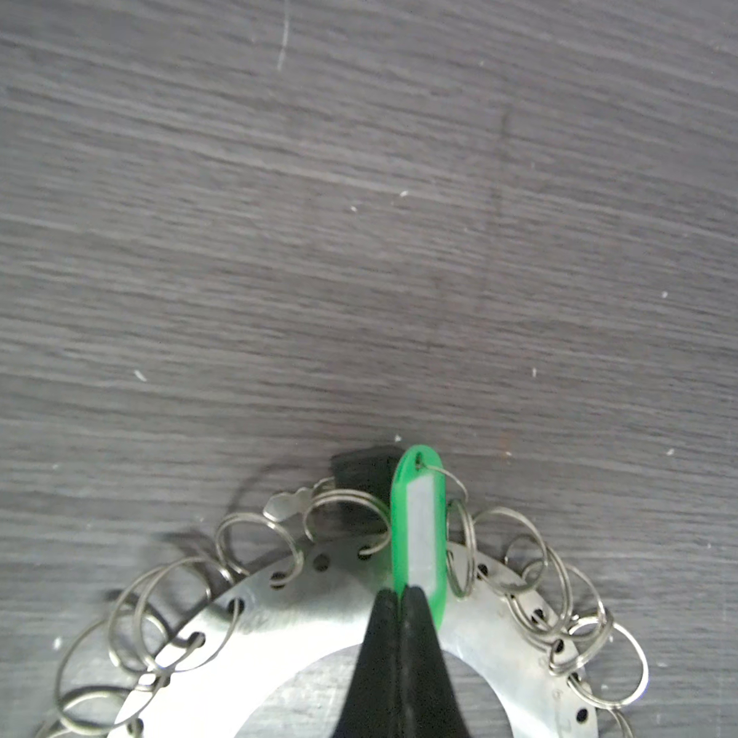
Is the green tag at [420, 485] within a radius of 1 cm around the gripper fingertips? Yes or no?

no

